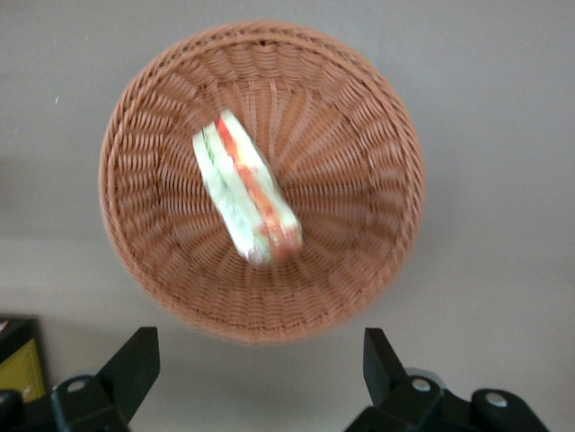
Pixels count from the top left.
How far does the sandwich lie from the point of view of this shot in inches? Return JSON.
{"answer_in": 10.3}

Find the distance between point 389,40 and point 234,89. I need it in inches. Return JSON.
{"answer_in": 6.0}

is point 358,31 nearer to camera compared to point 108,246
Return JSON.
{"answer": true}

